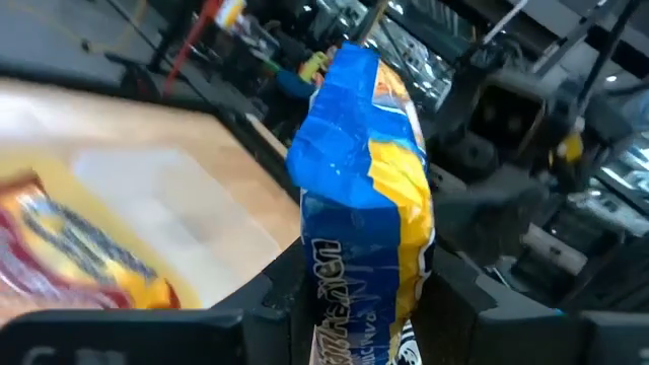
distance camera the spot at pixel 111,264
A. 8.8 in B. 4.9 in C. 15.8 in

A

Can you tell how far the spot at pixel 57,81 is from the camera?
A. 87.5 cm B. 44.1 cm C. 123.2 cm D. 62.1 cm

B

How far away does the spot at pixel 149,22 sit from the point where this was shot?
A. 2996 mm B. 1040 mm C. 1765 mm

A

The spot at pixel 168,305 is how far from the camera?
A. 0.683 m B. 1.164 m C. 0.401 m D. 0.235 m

D

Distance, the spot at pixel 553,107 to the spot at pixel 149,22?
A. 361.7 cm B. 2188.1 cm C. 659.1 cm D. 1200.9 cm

A

